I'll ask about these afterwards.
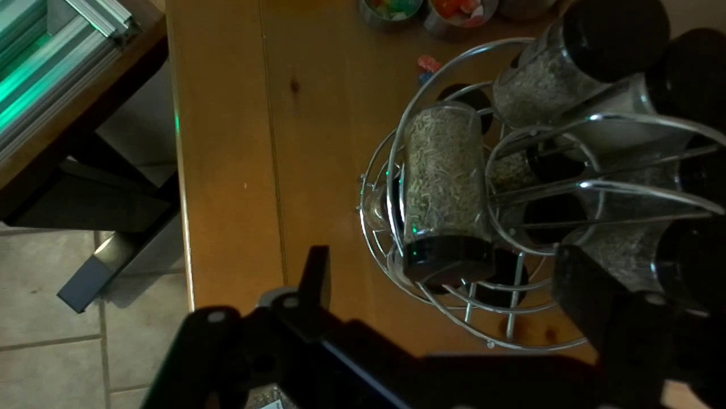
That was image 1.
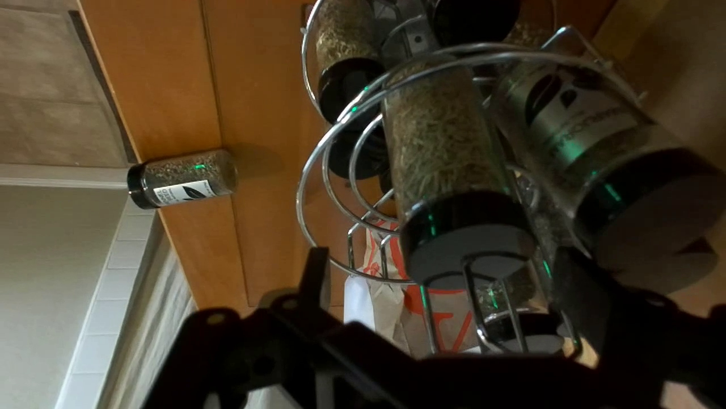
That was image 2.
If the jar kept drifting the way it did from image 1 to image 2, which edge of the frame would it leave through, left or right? left
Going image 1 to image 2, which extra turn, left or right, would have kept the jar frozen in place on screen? left
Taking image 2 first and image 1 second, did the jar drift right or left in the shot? right
